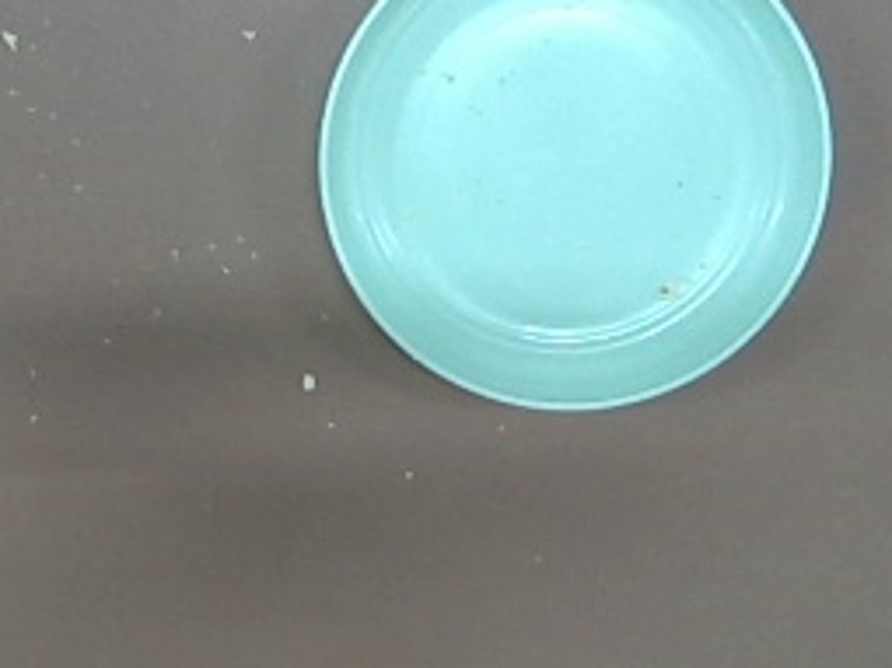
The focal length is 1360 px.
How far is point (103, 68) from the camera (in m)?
0.553
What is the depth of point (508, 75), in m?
0.540
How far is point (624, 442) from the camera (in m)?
0.565
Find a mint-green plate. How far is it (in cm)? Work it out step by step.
Location: (575, 117)
Edge pixels: (320, 157), (830, 157)
Apparent span = 830 - 320 = 510 px
Actual span: about 19.9 cm
Depth = focal length * actual span / apparent span = 1360 * 19.9 / 510 = 53.1 cm
